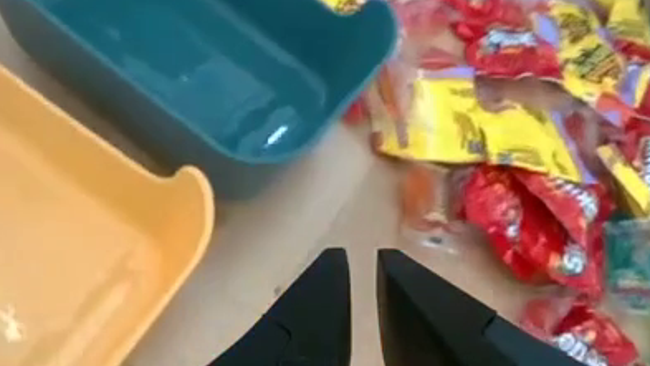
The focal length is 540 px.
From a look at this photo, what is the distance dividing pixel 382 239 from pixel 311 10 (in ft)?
0.47

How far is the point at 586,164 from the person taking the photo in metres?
0.39

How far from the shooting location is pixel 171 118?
0.22m

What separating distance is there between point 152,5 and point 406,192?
0.654 feet

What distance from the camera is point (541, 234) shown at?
341 mm

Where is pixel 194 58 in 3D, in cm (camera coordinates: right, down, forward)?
(-8.2, -7.8, 33.3)

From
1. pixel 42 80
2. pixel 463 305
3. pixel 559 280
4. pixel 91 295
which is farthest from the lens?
pixel 559 280

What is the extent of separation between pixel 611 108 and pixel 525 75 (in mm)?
70

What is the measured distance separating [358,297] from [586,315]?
0.14 m

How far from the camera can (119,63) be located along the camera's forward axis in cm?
31.3

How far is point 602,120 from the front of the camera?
0.41m

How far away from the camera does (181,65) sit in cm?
32.7

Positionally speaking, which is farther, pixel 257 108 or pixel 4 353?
pixel 257 108

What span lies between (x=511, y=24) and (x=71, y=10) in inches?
13.04

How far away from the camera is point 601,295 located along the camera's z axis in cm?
34.8

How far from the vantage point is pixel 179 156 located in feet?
0.82

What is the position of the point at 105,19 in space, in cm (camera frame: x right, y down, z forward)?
(-13.5, -10.0, 32.3)

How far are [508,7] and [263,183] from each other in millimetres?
300

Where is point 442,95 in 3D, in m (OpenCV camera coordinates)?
(0.081, -0.061, 0.372)

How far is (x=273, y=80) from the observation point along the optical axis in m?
0.34

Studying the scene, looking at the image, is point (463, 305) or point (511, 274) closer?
point (463, 305)

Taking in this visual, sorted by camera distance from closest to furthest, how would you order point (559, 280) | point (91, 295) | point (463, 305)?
point (463, 305) < point (91, 295) < point (559, 280)

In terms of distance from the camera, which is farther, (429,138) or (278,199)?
(429,138)
